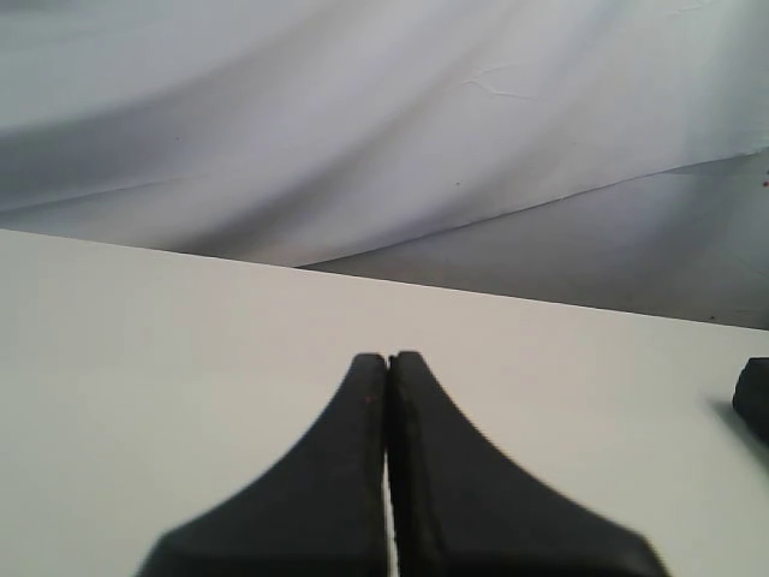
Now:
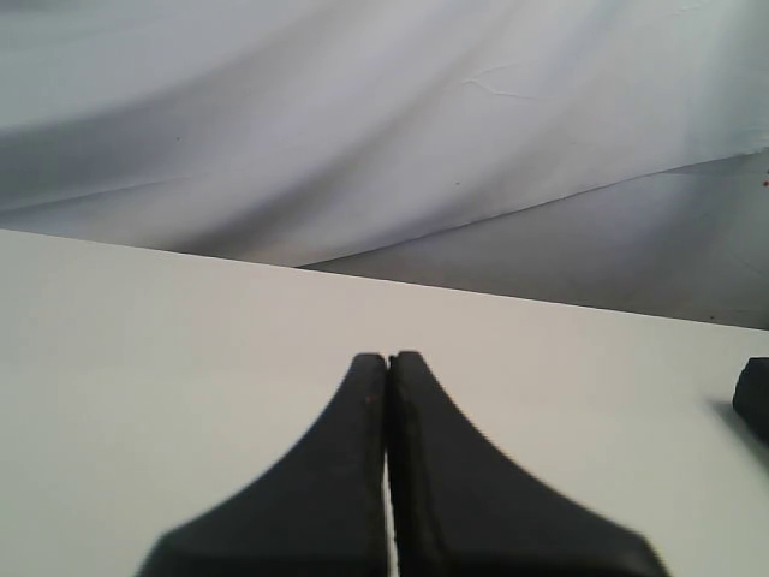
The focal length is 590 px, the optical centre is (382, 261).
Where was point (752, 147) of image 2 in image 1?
[753, 147]
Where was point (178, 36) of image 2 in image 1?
[178, 36]
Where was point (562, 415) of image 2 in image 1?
[563, 415]
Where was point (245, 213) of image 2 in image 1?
[245, 213]
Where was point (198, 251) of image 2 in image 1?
[198, 252]
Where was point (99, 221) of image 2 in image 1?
[98, 221]
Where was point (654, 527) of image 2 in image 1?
[654, 527]
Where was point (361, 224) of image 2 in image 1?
[360, 224]
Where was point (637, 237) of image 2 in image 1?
[637, 237]
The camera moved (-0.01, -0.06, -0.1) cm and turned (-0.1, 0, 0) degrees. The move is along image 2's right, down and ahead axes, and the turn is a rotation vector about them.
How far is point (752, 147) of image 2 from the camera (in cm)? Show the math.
In image 1: (753, 147)
Lens distortion: small
Without the rotation = (753, 147) rotated by (0.1, 0, 0) degrees = (753, 146)
Parallax in x = 753 − 752 = 1 px, too small to triangulate
Depth ≈ 88.4 cm
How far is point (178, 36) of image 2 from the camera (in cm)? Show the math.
In image 1: (178, 36)
Lens distortion: small
Without the rotation = (178, 36) rotated by (0.1, 0, 0) degrees = (178, 35)
Parallax in y = 35 − 36 = -1 px, too small to triangulate
Depth ≈ 79.1 cm
